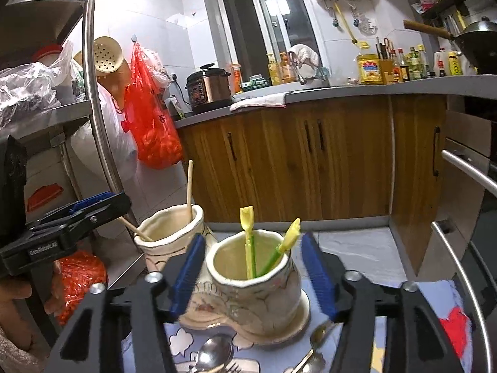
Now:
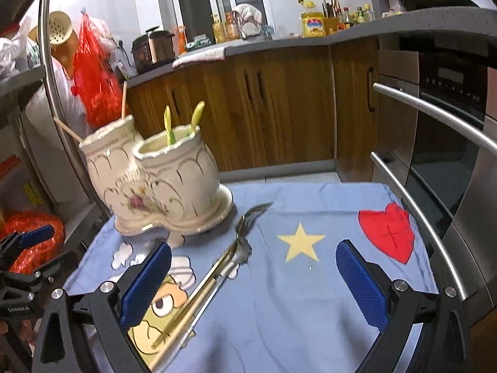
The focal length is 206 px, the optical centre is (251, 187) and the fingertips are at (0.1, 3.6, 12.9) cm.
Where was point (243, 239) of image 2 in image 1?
[318, 353]
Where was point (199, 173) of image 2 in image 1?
[285, 298]
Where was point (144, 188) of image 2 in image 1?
[219, 303]
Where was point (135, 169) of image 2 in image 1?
[209, 282]
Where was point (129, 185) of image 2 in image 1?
[200, 295]
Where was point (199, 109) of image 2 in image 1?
[291, 232]
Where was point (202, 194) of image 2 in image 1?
[285, 315]
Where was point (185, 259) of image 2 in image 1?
[254, 364]
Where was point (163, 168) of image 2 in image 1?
[248, 297]
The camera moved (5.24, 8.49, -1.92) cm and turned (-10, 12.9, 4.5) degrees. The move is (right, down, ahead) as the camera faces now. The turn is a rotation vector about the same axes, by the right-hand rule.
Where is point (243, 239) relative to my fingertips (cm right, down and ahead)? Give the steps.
In image 1: (318, 353)
Lens distortion: too large to triangulate
Depth ≈ 22.1 cm
Right of the camera = (x − centre x) × depth ÷ focal length = (243 − 251) × 22.1 ÷ 206 = -0.9 cm
Down from the camera = (y − centre y) × depth ÷ focal length = (239 − 187) × 22.1 ÷ 206 = 5.6 cm
Offset = (right, down, depth) − fingertips = (-0.9, 5.6, 22.1) − (0.1, 3.6, 12.9) = (-1.0, 2.0, 9.2) cm
Between the fingers? no
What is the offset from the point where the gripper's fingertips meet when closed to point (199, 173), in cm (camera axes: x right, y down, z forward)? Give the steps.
In image 1: (285, 298)
Lens distortion: too large to triangulate
Depth ≈ 20.6 cm
Right of the camera = (x − centre x) × depth ÷ focal length = (199 − 251) × 20.6 ÷ 206 = -5.2 cm
Down from the camera = (y − centre y) × depth ÷ focal length = (173 − 187) × 20.6 ÷ 206 = -1.4 cm
Offset = (right, down, depth) − fingertips = (-5.2, -1.4, 20.6) − (0.1, 3.6, 12.9) = (-5.3, -5.0, 7.7) cm
Between the fingers? no
